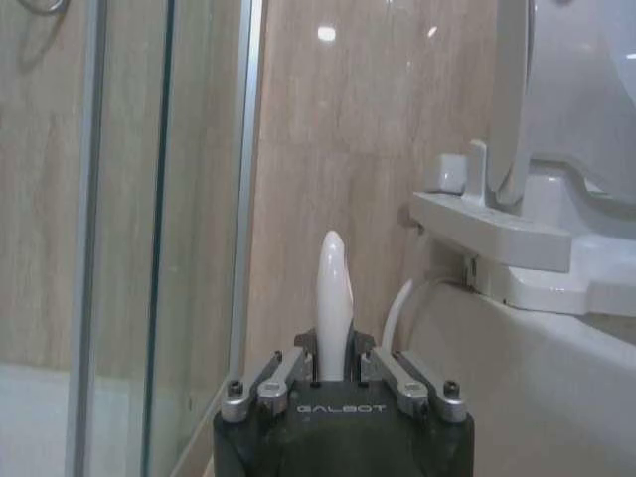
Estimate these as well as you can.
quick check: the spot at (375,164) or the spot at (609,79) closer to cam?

That's the spot at (609,79).

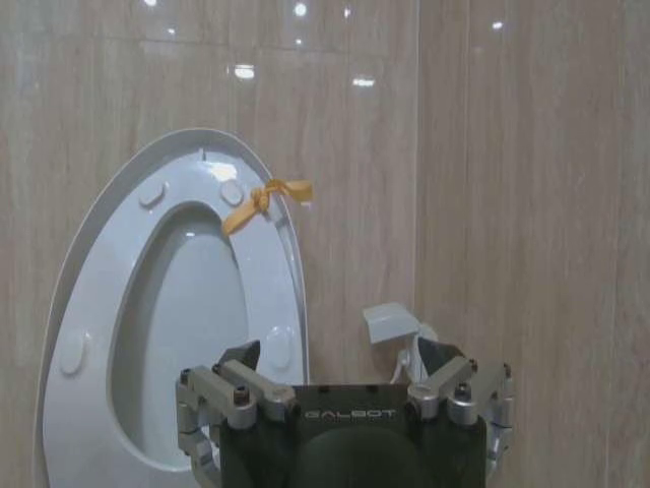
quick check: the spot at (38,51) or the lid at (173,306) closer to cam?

That's the lid at (173,306).

